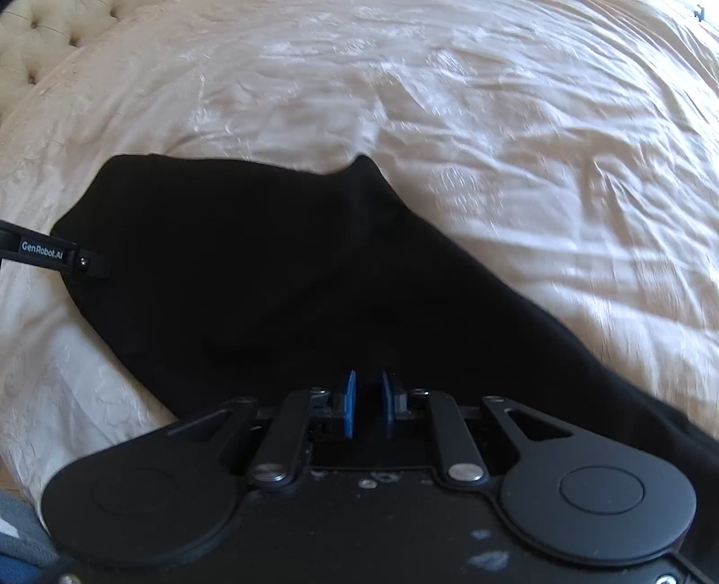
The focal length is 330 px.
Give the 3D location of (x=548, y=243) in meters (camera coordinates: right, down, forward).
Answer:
(0.124, -0.037, 0.208)

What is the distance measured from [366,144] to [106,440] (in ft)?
0.979

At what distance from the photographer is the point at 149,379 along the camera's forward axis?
181 millimetres

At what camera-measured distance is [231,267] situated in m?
0.203

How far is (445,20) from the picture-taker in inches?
14.53

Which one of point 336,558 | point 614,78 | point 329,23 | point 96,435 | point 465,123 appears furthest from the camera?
point 329,23

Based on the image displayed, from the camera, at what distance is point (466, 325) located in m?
0.177

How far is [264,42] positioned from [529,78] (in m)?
0.371

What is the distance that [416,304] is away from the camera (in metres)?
0.183

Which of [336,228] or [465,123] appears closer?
[336,228]

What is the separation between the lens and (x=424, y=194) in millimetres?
234

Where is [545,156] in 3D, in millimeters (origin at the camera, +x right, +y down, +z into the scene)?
(149, -119, 239)

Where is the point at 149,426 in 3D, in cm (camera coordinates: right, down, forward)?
(-13.9, 8.3, 16.8)

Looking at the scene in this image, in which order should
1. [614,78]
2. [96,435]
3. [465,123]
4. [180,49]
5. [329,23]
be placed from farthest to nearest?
[180,49] → [329,23] → [614,78] → [465,123] → [96,435]

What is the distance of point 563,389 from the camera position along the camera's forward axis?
0.522ft

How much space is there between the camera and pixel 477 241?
0.214 metres

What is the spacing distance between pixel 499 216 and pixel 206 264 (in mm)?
204

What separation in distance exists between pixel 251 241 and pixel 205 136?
0.170 metres

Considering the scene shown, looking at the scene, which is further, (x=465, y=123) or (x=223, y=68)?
(x=223, y=68)

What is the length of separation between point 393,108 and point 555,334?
230 mm

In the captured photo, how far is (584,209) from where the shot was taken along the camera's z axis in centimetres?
21.9

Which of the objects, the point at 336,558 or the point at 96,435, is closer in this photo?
the point at 336,558
